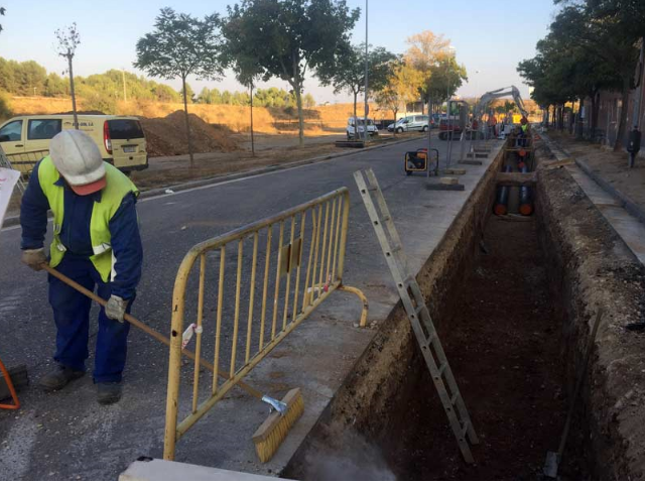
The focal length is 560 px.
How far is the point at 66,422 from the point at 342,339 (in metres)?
1.92

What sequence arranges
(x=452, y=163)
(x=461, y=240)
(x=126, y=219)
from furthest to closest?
(x=452, y=163), (x=461, y=240), (x=126, y=219)

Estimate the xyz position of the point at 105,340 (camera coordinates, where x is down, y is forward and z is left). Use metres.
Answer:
(0.57, 3.26, 1.27)

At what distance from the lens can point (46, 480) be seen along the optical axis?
8.39 feet

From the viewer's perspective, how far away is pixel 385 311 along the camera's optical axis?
189 inches

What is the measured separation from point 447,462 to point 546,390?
189cm

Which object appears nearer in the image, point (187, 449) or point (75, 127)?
point (187, 449)

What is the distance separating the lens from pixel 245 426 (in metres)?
2.94

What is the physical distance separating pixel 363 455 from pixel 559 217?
28.2 ft

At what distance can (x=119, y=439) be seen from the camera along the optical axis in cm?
286

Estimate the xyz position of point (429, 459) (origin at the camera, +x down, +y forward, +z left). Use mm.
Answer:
(1794, 4605, -887)

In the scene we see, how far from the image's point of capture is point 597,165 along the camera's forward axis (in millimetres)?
17516

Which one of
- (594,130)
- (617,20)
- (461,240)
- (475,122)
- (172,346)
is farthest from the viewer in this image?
(594,130)

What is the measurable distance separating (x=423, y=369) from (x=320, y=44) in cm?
2382

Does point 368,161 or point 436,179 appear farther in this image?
point 368,161

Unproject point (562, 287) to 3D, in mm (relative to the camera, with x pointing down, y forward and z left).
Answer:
(641, 7793, -3360)

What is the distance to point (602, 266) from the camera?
263 inches

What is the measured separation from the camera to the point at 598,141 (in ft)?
103

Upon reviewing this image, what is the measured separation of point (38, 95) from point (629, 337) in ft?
230

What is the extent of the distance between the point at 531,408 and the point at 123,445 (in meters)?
4.18

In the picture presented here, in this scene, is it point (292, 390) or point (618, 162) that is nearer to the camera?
point (292, 390)

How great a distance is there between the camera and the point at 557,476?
13.6ft

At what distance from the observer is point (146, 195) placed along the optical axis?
38.9ft
